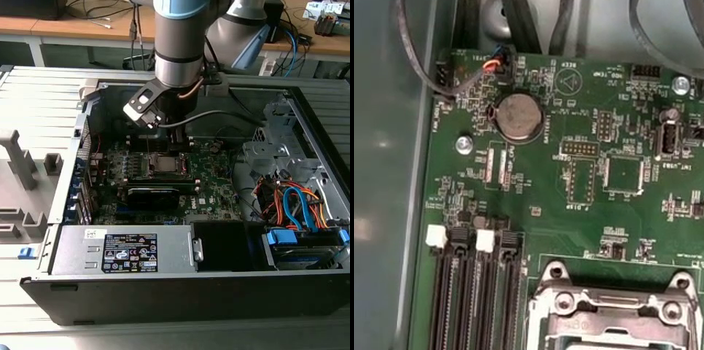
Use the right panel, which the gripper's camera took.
distance camera the spot at pixel (x=609, y=83)
I need it in mm. Tell me briefly.
Answer: Seen from the camera, the spot at pixel (x=609, y=83) lies at a depth of 195 millimeters.
How far into the scene is the spot at pixel (x=486, y=97), counting from the camera, in mm? Tell me briefly.
Answer: From the viewpoint of this photo, the spot at pixel (x=486, y=97) is 202 millimeters away.
what depth is the spot at pixel (x=412, y=227) at
I need it in mm. Tell me briefly.
Answer: From where the picture was taken, the spot at pixel (x=412, y=227) is about 195 millimeters away.
how far away is the spot at pixel (x=448, y=109) from the camera in this shot
I need it in mm. Tell me briefly.
Answer: The spot at pixel (x=448, y=109) sits 204 millimeters from the camera.
